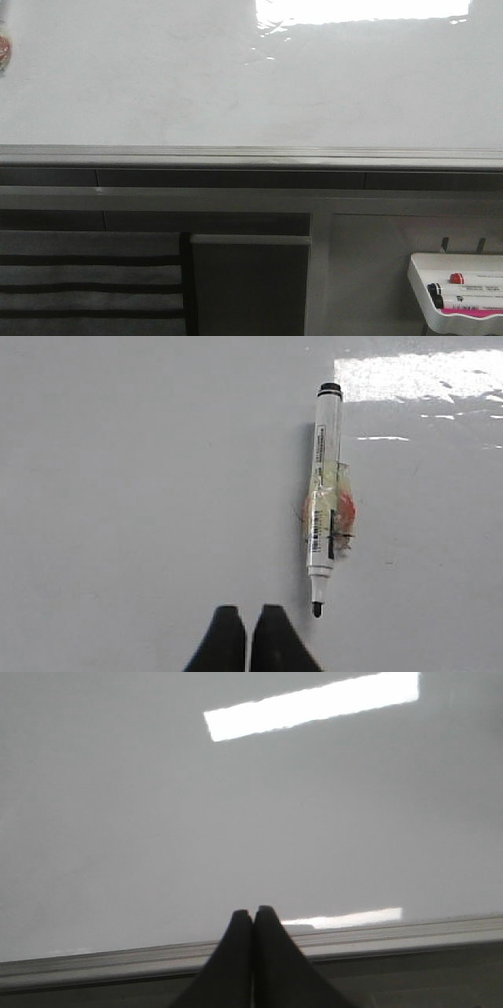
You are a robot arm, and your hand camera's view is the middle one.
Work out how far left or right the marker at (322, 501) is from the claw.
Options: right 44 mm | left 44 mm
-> right 44 mm
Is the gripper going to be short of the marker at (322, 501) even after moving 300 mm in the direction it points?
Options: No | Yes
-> No
